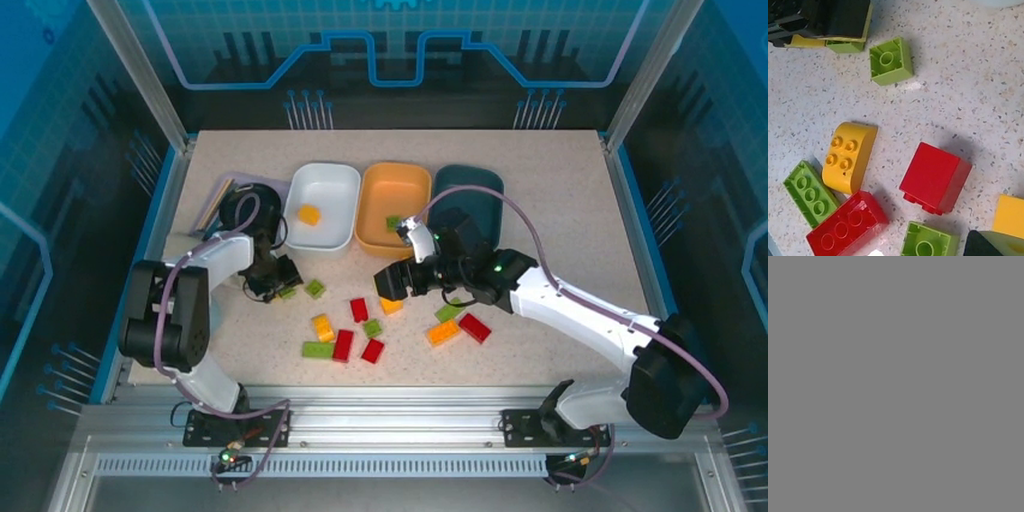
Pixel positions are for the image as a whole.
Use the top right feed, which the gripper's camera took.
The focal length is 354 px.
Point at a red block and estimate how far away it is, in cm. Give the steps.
Location: (933, 178)
Edges: (907, 167), (960, 192)
Apparent span = sqrt((960 - 907)^2 + (192 - 167)^2) = 59 px
Actual span: about 4.1 cm
Distance from the camera = focal length * actual span / apparent span = 354 * 4.1 / 59 = 24.6 cm
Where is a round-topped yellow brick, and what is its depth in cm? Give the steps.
Location: (849, 156)
Edges: (837, 191), (857, 123)
Apparent span = sqrt((857 - 837)^2 + (191 - 123)^2) = 71 px
Actual span: about 6.2 cm
Distance from the camera = focal length * actual span / apparent span = 354 * 6.2 / 71 = 30.9 cm
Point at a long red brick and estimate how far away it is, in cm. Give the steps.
Location: (845, 229)
Edges: (815, 255), (878, 203)
Apparent span = sqrt((878 - 815)^2 + (255 - 203)^2) = 82 px
Actual span: about 6.8 cm
Distance from the camera = focal length * actual span / apparent span = 354 * 6.8 / 82 = 29.4 cm
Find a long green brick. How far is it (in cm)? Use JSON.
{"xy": [811, 192], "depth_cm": 32.3}
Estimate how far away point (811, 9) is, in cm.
26.4
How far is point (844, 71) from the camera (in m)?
0.357
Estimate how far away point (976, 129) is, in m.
0.266
